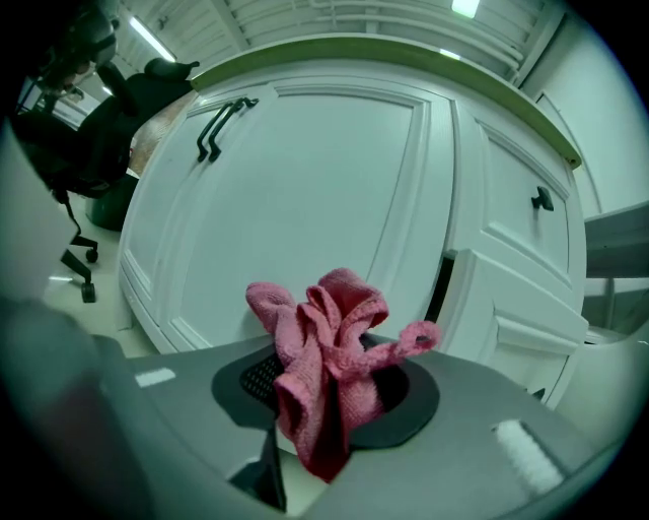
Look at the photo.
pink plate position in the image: Can't see any pink plate.
door panel pixel: x=305, y=193
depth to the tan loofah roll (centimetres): Not visible.
cloth pixel: x=335, y=314
the point at x=313, y=311 depth value (centimetres): 8.9
